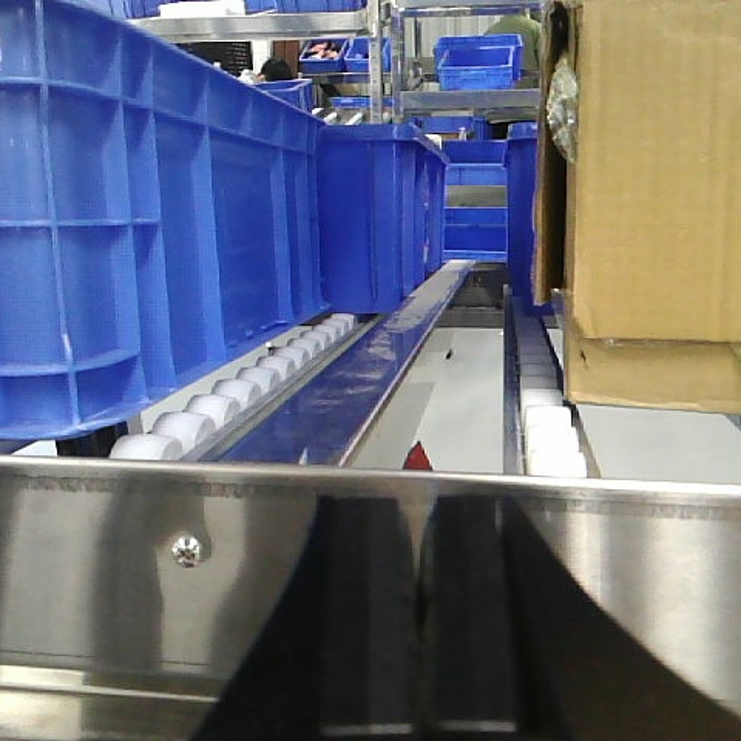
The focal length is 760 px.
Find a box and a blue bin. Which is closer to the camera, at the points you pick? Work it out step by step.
Box: at (727, 209), depth ≈ 33.9 cm
Blue bin: at (377, 238), depth ≈ 67.8 cm
Compare the depths: 33.9 < 67.8
Closer: box
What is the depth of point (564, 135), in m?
0.352
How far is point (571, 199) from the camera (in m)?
0.356
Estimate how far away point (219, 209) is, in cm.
42.4
